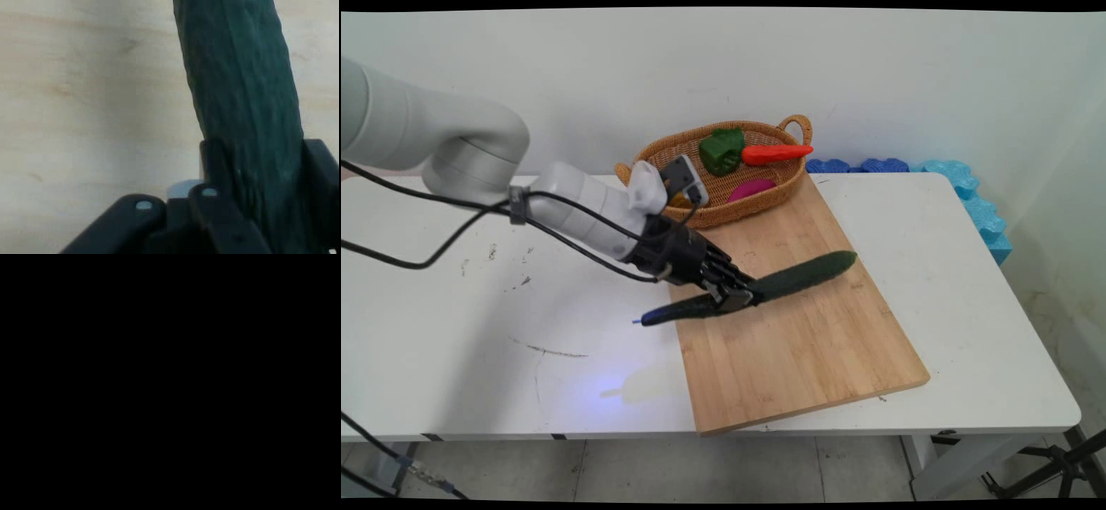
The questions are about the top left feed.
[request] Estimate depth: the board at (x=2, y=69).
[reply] Somewhere near 30.5 centimetres.
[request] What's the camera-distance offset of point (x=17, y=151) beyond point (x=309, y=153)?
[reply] Around 10.8 centimetres, I think.
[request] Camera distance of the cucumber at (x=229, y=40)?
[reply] Somewhere near 18.7 centimetres.
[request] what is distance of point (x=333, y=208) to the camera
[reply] It's 15.5 centimetres away.
